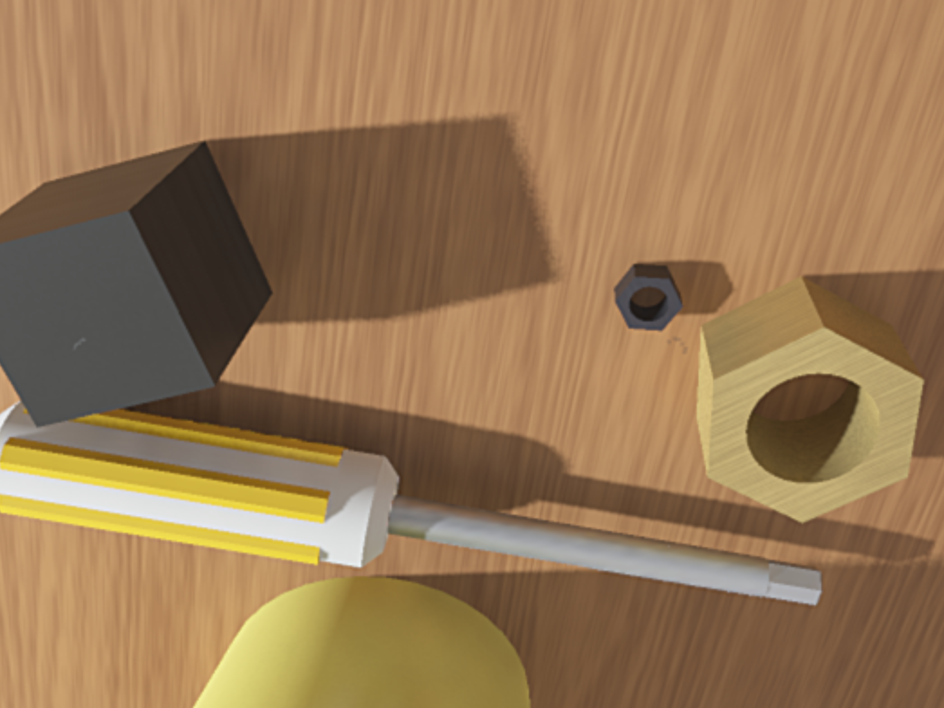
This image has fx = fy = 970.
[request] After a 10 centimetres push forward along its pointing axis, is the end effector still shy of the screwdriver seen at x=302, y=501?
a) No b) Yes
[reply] a)
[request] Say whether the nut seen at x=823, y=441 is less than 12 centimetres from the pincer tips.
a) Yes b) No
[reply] a)
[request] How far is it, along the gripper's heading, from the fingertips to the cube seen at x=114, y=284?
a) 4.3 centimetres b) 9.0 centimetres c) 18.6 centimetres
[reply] a)
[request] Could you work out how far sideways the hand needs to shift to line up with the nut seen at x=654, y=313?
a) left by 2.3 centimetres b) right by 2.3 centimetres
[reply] b)
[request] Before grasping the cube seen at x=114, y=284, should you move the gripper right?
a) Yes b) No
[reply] b)
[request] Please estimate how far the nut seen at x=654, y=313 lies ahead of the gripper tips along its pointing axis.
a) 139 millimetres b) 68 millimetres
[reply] b)
